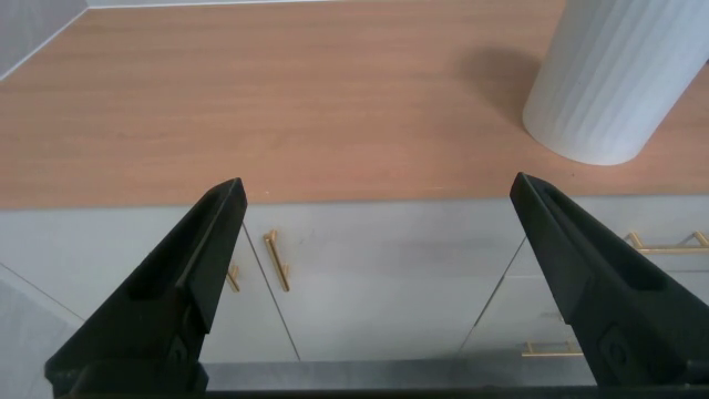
**Question:** Could you estimate how far the spot at pixel (x=509, y=40) is from the camera?
**Answer:** Estimated at 0.70m.

**Question:** Which of these is closer to the viewer: the spot at pixel (x=460, y=137) or the spot at pixel (x=500, y=27)?
**Answer:** It looks like the spot at pixel (x=460, y=137) is nearer.

**Question:** Estimate how far the spot at pixel (x=351, y=204) lies from the spot at pixel (x=509, y=40) in the physical scene.
**Answer:** Around 0.51m.

**Question:** Measure how far the spot at pixel (x=622, y=113) and the spot at pixel (x=668, y=180) are from each other.
**Answer:** approx 0.14m

